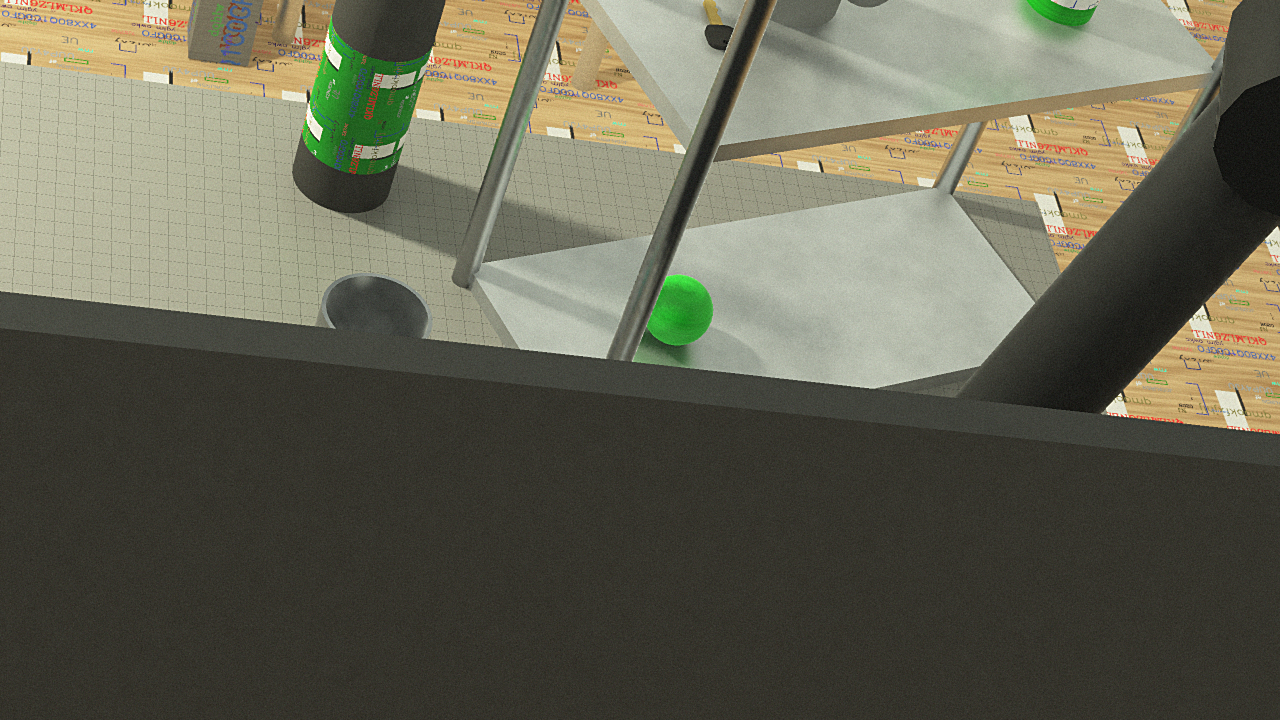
How much distance separates the camera from the spot at pixel (x=858, y=332), in cm?
Answer: 208
How much distance separates the camera from the key at (x=716, y=27), in cm?
Answer: 180
How much distance separates the camera from the spot at pixel (x=733, y=265), in cm?
Answer: 209
How much distance separates the camera from the ball at (x=681, y=311), in cm?
Answer: 197
How much distance separates the camera from the spot at pixel (x=336, y=462), in cm?
Answer: 111
How much distance separates the camera from the spot at pixel (x=895, y=335), in cm?
Answer: 209
If I'm looking through this camera, how far away is the spot at pixel (x=114, y=576), in cm?
Answer: 114
